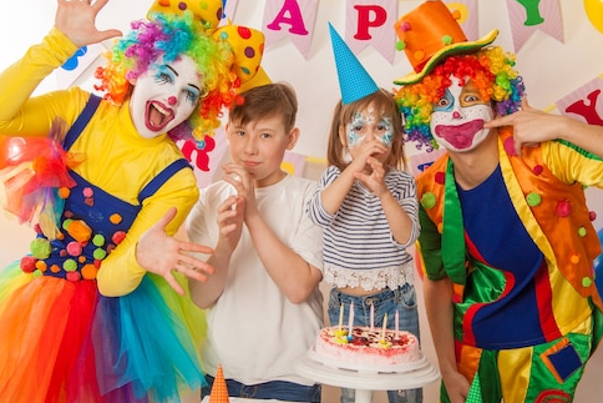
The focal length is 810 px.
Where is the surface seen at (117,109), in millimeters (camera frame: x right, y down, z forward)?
(-516, -259, 2285)

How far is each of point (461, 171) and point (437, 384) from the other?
1.17 m

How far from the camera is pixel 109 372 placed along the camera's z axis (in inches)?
81.4

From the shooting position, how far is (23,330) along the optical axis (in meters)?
2.09

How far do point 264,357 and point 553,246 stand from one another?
90 centimetres

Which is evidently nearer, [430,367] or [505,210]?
[430,367]

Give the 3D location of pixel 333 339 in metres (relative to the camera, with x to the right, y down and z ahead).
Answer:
(0.07, 0.32, 1.89)

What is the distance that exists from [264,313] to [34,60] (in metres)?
0.95

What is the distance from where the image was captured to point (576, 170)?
2306 millimetres

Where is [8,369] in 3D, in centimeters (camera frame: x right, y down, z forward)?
(-73, 42, 203)

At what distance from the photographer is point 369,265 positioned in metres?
2.34

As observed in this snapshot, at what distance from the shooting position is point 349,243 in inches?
93.3

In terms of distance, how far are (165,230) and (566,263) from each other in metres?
1.16

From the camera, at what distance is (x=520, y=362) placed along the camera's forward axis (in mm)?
2430

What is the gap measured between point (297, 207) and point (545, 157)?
0.75m

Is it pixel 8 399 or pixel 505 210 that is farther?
pixel 505 210

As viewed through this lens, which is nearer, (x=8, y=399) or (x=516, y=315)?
(x=8, y=399)

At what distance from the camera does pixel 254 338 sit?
2.35 m

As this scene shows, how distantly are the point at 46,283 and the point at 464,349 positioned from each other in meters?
1.27

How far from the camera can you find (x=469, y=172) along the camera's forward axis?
96.2 inches

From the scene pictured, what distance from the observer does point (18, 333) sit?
6.85 ft
